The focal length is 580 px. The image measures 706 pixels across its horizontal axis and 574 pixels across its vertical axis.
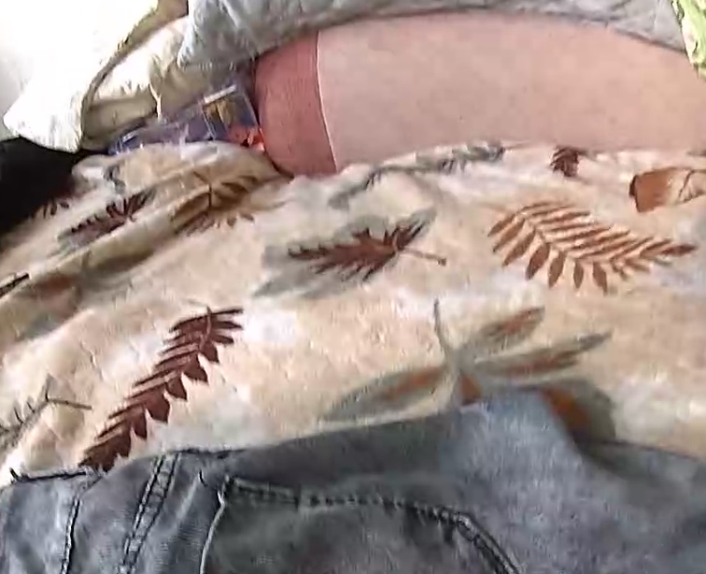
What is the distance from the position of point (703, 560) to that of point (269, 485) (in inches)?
7.13

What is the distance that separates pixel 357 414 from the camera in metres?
0.315

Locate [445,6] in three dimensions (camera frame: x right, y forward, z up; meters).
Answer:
(0.100, 0.631, 0.347)

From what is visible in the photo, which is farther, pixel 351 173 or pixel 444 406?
pixel 351 173

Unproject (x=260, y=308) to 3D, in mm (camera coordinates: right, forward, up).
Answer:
(-69, 425, -14)

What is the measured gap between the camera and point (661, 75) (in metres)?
0.587

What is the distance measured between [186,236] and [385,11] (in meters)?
0.359

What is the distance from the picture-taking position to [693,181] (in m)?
0.518

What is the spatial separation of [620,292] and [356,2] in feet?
1.562

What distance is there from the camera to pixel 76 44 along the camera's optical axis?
0.801m

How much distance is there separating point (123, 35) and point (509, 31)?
20.36 inches

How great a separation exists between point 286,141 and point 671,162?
46.1cm

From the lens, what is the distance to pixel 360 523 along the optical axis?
0.667 feet

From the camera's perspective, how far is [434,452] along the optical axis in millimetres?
247

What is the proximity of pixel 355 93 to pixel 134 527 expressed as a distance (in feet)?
1.904

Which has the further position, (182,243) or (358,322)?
(182,243)

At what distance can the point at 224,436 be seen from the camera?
31.8cm

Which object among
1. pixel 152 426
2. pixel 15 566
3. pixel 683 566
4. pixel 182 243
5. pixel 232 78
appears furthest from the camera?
pixel 232 78

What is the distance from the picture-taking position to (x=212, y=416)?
335 millimetres

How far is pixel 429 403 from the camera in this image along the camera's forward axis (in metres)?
0.312

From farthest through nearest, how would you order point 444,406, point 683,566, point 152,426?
point 152,426
point 444,406
point 683,566

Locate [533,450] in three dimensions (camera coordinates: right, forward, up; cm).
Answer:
(8.0, 23.6, -7.0)

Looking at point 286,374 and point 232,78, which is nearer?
point 286,374
